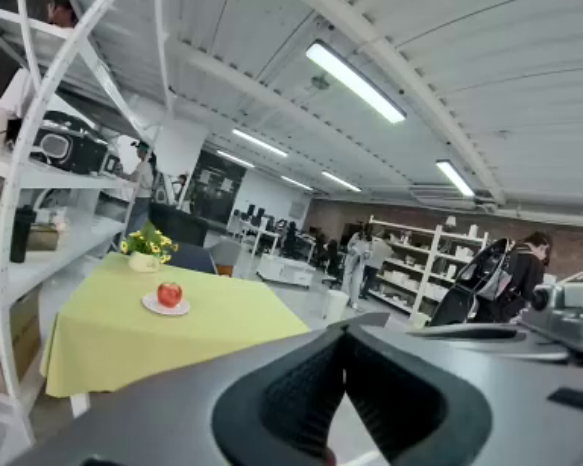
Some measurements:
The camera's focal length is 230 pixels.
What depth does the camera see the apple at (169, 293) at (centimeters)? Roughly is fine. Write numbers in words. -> Seventy centimetres.
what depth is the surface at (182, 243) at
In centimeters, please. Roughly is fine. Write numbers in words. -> One hundred forty-two centimetres.
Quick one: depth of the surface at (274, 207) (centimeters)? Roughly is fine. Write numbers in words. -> Five hundred sixty-two centimetres.
